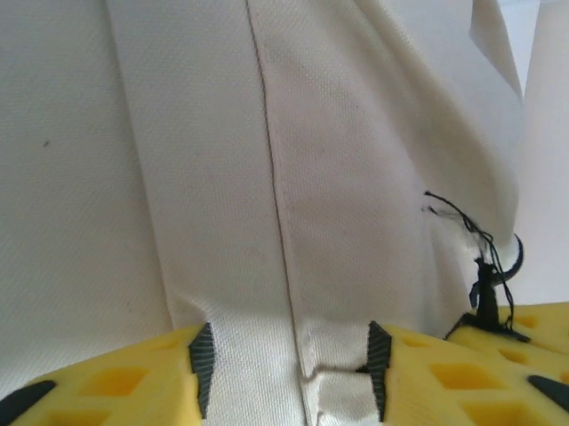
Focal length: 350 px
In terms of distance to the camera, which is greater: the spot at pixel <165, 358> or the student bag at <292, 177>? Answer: student bag at <292, 177>
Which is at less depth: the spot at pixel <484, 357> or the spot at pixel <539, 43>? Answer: spot at pixel <484, 357>
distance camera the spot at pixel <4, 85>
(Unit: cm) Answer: 7
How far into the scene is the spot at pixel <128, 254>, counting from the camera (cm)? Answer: 9
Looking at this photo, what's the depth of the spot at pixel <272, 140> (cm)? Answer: 10
